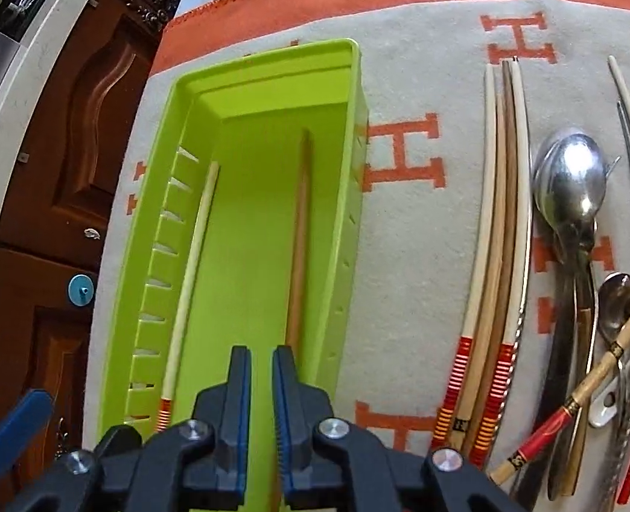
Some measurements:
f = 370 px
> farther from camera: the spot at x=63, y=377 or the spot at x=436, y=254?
spot at x=63, y=377
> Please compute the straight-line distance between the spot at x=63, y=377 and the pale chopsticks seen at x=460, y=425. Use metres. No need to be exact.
0.40
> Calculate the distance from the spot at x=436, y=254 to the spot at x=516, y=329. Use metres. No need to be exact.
0.05
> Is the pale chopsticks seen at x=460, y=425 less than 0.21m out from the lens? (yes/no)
Yes.
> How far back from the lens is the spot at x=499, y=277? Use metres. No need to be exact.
0.16
